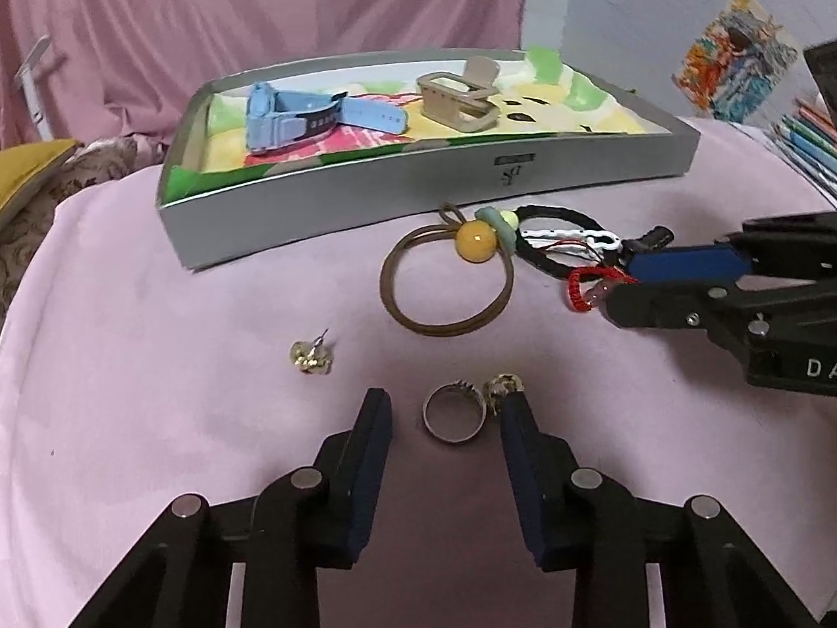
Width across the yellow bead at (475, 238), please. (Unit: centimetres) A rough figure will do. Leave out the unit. 2
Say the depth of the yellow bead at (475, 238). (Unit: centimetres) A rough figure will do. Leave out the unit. 17
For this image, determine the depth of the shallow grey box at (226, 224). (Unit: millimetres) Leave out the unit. 148
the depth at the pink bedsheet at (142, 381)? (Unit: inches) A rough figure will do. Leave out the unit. 5
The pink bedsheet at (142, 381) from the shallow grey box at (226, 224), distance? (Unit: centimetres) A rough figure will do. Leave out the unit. 7
